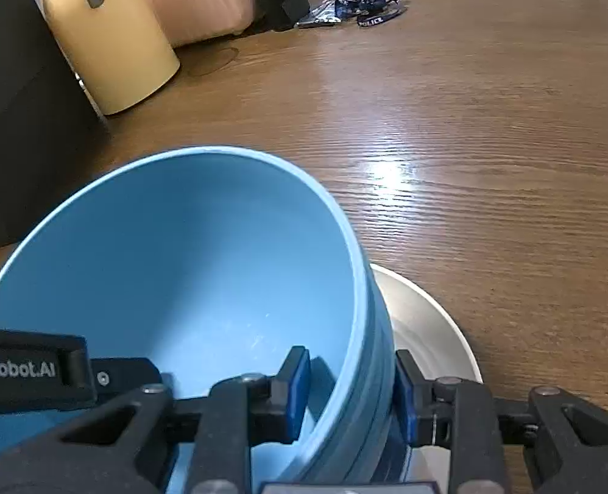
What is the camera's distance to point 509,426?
8.0cm

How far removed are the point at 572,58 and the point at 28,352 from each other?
46.1 cm

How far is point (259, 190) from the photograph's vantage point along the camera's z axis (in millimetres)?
155

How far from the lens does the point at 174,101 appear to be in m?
0.549

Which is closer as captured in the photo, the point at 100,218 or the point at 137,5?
the point at 100,218

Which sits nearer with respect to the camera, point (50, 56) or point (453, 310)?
point (453, 310)

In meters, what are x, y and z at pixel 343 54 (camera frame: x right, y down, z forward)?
(0.041, -0.218, 0.479)

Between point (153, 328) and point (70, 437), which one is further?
point (153, 328)

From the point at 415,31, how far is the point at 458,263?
1.107 ft

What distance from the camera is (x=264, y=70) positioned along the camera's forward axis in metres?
0.516

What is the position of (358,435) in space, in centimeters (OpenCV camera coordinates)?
(1.2, 4.4, 9.9)

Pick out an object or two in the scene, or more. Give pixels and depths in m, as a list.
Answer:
- yellow jug (105, 20): 0.497 m
- bowls (178, 276): 0.183 m

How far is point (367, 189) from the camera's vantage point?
1.055 feet

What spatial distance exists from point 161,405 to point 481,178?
26.9 cm

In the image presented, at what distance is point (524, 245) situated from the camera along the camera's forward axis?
0.246m

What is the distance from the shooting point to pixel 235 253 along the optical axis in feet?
0.575

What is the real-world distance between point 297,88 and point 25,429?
0.409 m

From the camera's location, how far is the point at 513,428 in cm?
8.0
